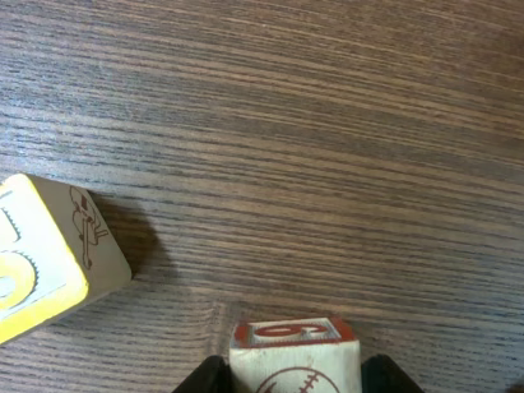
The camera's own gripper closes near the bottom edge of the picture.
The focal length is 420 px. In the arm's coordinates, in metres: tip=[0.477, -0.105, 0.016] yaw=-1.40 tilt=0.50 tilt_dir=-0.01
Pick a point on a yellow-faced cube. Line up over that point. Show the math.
Yellow-faced cube: pixel (13, 257)
Spot straight below the gripper: (297, 377)
Offset right in the image ≈ -0.060 m
Offset up in the image ≈ 0.027 m
Image right, in the arm's axes = (cos(yaw), sin(yaw)) = (cos(-1.40), sin(-1.40)) = (0.170, -0.985)
Image up, in the arm's axes = (-sin(yaw), cos(yaw)) = (0.985, 0.170)
Move = offset right × image right + offset up × image up = -0.060 × (0.170, -0.985) + 0.027 × (0.985, 0.170) = (0.016, 0.064) m
Target = tip + move = (0.477, -0.105) + (0.016, 0.064) = (0.493, -0.041) m
Distance to move = √(0.016² + 0.064²) = 0.066 m
Lined up before the move (within 0.02 m)? 0.066 ≥ 0.02, so no
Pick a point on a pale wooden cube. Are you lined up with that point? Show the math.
Pale wooden cube: pixel (293, 356)
Spot straight below the gripper: (297, 377)
Offset right in the image ≈ -0.001 m
Offset up in the image ≈ 0.005 m
Image right, in the arm's axes = (cos(yaw), sin(yaw)) = (cos(-1.40), sin(-1.40)) = (0.170, -0.985)
Image up, in the arm's axes = (-sin(yaw), cos(yaw)) = (0.985, 0.170)
Move = offset right × image right + offset up × image up = -0.001 × (0.170, -0.985) + 0.005 × (0.985, 0.170) = (0.005, 0.002) m
Target = tip + move = (0.477, -0.105) + (0.005, 0.002) = (0.482, -0.103) m
Distance to move = √(0.005² + 0.002²) = 0.005 m
Lined up (within 0.02 m)? 0.005 < 0.02, so yes
